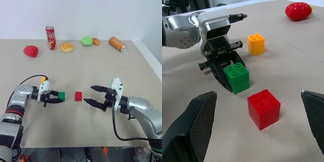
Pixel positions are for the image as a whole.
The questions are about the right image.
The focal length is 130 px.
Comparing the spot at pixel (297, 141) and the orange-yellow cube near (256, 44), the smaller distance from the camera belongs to the spot at pixel (297, 141).
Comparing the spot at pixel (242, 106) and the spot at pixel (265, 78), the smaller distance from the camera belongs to the spot at pixel (242, 106).
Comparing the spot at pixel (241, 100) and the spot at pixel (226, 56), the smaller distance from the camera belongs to the spot at pixel (241, 100).
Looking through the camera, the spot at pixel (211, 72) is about 11.2 inches away.
